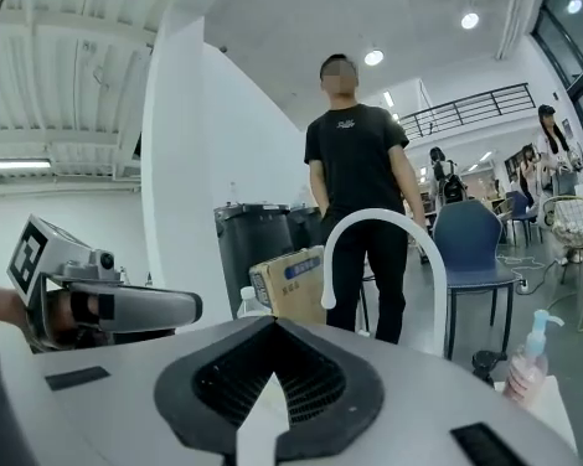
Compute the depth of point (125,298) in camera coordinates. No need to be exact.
Depth: 10 centimeters.
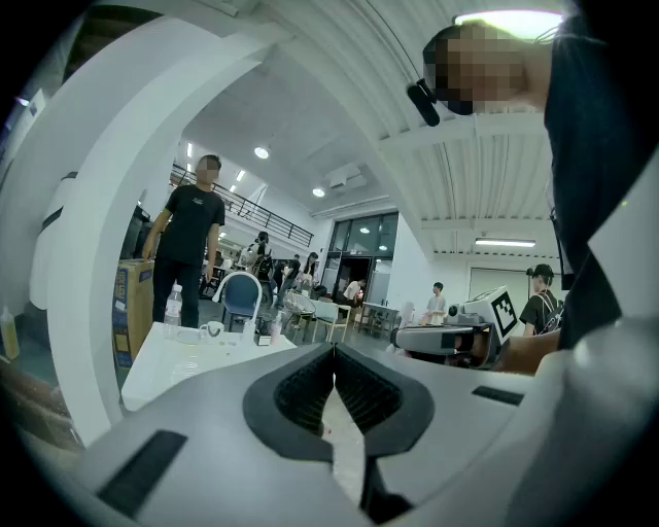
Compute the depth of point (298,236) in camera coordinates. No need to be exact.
Depth: 696 centimeters.
